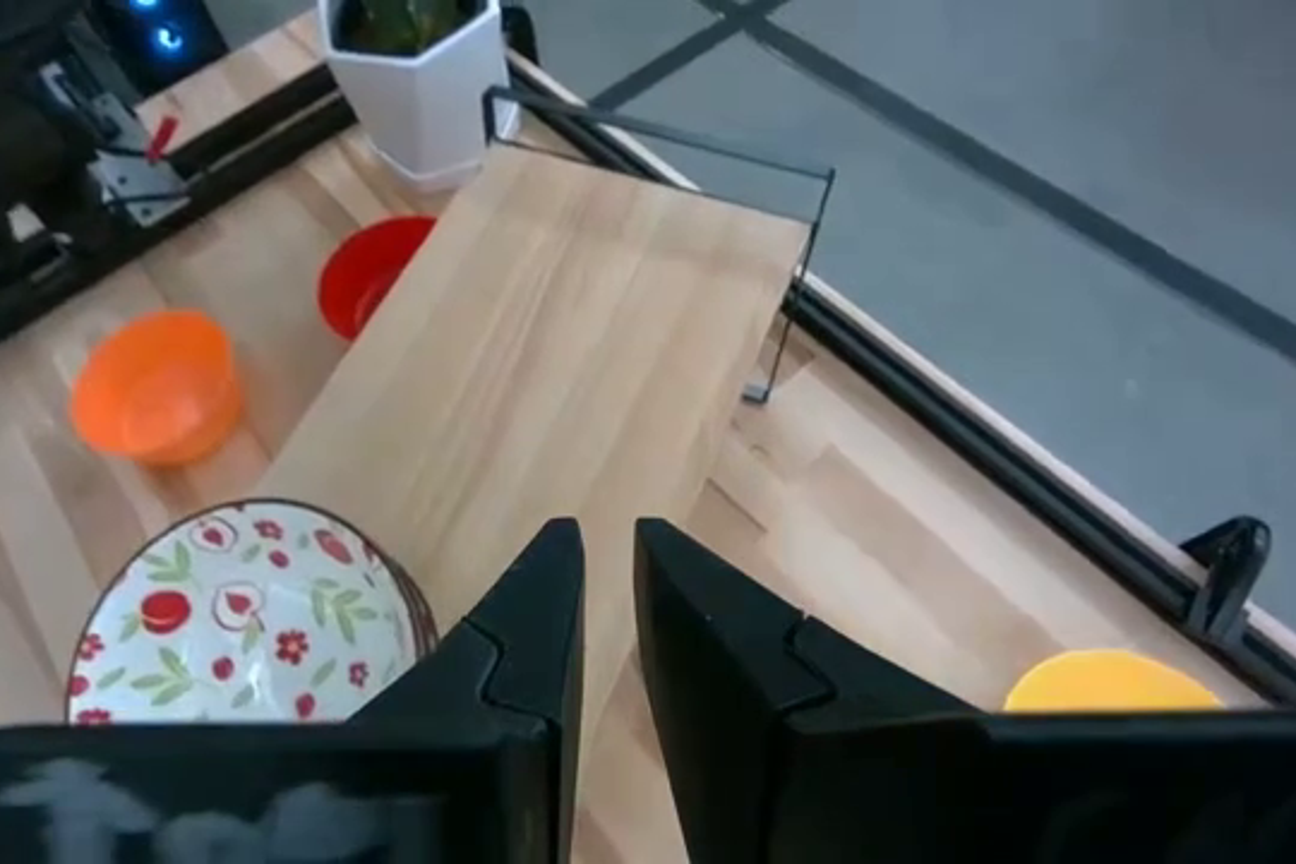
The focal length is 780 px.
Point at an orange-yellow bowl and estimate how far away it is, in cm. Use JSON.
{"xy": [154, 392], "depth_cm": 59.0}
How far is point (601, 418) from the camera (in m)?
0.376
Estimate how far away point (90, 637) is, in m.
0.262
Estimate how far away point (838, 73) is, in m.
1.892
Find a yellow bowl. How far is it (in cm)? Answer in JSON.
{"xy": [1105, 680], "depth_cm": 38.8}
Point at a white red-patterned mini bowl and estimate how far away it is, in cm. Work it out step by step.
Position in the image: (308, 615)
Edges: (93, 612), (424, 609)
Size in the image = √((424 − 93)² + (612 − 609)²) = 331 px
Physical size ≈ 11.5 cm
Depth = focal length × physical size ÷ size in the image = 780 × 11.5 ÷ 331 = 27.1 cm
